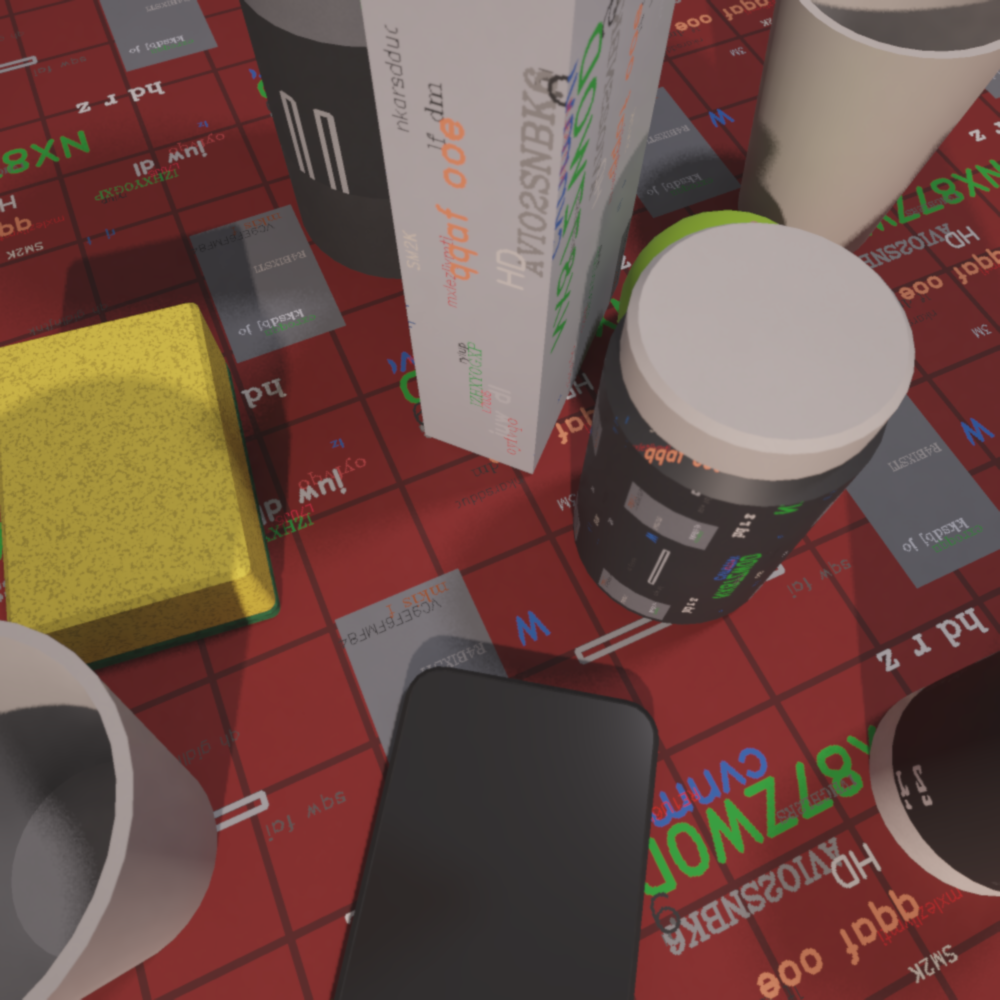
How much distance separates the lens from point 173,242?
320 mm

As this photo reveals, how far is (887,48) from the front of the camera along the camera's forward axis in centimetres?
22.9

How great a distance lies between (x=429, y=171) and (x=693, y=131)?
218 mm

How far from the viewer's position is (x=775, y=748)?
0.238 m

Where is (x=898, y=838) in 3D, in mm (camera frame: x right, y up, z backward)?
(110, -93, -225)

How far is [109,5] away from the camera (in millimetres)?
383

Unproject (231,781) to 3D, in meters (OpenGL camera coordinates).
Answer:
(-0.077, -0.080, -0.233)

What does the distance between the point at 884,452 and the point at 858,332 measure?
0.129m

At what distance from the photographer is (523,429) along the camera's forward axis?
25.2 cm

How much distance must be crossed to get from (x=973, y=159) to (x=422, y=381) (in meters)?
0.263

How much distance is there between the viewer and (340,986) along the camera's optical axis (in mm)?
205

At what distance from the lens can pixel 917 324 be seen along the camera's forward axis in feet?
1.000

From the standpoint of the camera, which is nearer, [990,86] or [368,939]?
[368,939]

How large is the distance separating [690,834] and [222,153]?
0.314m

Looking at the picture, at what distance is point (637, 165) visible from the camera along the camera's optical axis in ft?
0.827

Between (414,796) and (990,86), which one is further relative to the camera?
(990,86)

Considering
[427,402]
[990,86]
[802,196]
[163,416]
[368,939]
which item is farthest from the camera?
[990,86]
